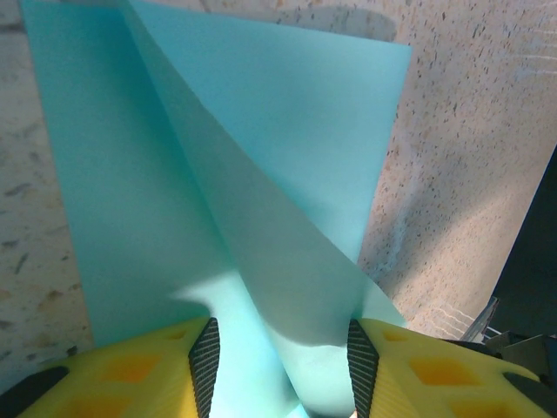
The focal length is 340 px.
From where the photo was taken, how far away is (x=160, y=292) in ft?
0.25

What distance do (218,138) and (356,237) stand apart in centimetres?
8.7

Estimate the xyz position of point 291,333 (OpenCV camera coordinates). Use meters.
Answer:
(0.004, 0.036, 0.099)

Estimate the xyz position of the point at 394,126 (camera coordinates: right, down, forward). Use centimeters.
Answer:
(4.3, -3.0, 12.6)

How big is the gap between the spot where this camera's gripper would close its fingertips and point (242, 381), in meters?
0.04

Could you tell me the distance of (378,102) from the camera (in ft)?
0.37

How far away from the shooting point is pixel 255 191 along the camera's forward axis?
2.77 inches

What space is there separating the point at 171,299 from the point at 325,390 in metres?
0.08

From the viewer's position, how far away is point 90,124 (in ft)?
0.18

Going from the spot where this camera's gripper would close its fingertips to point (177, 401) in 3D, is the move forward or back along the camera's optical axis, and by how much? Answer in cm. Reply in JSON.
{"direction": "back", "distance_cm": 3.1}

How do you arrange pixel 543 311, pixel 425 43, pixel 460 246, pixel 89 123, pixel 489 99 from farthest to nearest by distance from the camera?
pixel 543 311 → pixel 460 246 → pixel 489 99 → pixel 425 43 → pixel 89 123

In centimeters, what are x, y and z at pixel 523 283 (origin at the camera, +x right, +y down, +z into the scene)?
(41.0, 12.5, 56.0)

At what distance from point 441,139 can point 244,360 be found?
0.13 metres

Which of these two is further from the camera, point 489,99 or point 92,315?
point 489,99

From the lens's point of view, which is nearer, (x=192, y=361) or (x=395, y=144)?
(x=192, y=361)

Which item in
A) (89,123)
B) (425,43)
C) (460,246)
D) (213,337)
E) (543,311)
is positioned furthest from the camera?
(543,311)

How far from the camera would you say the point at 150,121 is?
0.203ft

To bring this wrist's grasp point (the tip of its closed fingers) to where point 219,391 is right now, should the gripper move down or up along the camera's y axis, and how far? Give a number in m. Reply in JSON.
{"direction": "down", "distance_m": 0.024}

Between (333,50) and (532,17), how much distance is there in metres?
0.18

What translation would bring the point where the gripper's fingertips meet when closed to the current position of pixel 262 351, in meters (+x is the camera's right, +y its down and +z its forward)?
(-0.007, 0.015, 0.022)

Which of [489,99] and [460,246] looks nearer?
[489,99]

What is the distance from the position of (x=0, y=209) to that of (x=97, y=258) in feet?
0.06

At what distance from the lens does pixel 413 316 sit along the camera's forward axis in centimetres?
24.1

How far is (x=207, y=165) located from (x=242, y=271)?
31mm

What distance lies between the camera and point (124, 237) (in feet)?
0.22

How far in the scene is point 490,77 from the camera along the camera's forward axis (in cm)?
17.9

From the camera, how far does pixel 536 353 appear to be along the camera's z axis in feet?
0.40
